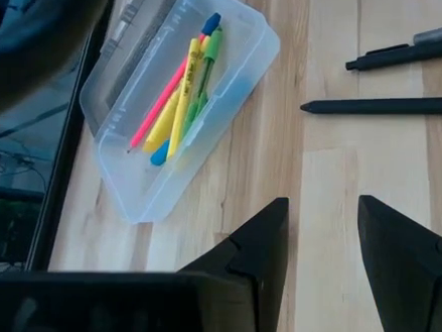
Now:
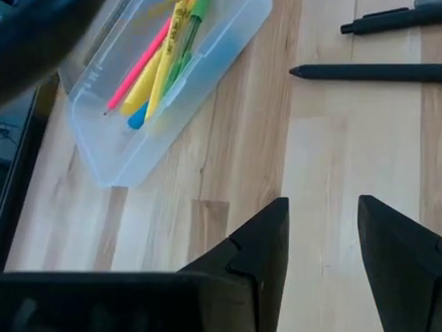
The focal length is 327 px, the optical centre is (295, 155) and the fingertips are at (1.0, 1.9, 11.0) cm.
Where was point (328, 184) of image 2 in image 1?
[342, 214]
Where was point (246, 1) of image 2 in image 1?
[256, 42]
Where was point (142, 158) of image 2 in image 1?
[165, 194]
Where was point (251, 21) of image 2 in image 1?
[261, 62]
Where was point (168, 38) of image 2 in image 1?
[185, 80]
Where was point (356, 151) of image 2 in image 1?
[368, 182]
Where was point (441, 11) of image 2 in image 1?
[439, 47]
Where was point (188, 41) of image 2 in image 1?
[203, 82]
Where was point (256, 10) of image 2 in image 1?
[265, 51]
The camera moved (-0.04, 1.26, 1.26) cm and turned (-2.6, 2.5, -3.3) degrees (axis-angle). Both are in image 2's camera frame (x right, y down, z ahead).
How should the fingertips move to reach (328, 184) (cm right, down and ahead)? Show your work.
Same point in image 1: (342, 214)
Lens distortion: small
Corrected for the turn = (342, 214) rotated by (2.6, -2.5, 3.3) degrees = (324, 201)
Parallax in y = 201 - 184 = 17 px
Pixels from centre = 201 - 155 = 46 px
Depth = (focal length * move down - pixels from centre * move ahead) / parallax = (327 * 1.26 - 46 * 1.26) / 17 = (412.02 - 57.96) / 17 = 354.06 / 17 = 20.8 cm
Right of the camera = (x - centre x) * depth / focal length = (328 - 295) * 20.8 / 327 = 2.1 cm
Down from the camera = (y - centre y) * depth / focal length = (184 - 155) * 20.8 / 327 = 1.8 cm
From the fingertips = (right, down, depth) - fingertips = (2.1, 1.8, 20.8) - (1.0, 1.9, 11.0) = (1.1, -0.1, 9.8) cm
Between the fingers? no
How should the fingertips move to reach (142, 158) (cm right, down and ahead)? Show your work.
Same point in image 1: (165, 194)
Lens distortion: small
Corrected for the turn = (165, 194) rotated by (2.6, -2.5, 3.3) degrees = (147, 172)
Parallax in y = 172 - 158 = 14 px
Pixels from centre = 172 - 155 = 17 px
Depth = (focal length * move down - pixels from centre * move ahead) / parallax = (327 * 1.26 - 17 * 1.26) / 14 = (412.02 - 21.42) / 14 = 390.6 / 14 = 27.9 cm
Right of the camera = (x - centre x) * depth / focal length = (142 - 295) * 27.9 / 327 = -13.1 cm
Down from the camera = (y - centre y) * depth / focal length = (158 - 155) * 27.9 / 327 = 0.3 cm
From the fingertips = (right, down, depth) - fingertips = (-13.1, 0.3, 27.9) - (1.0, 1.9, 11.0) = (-14.1, -1.6, 16.9) cm
Between the fingers? no
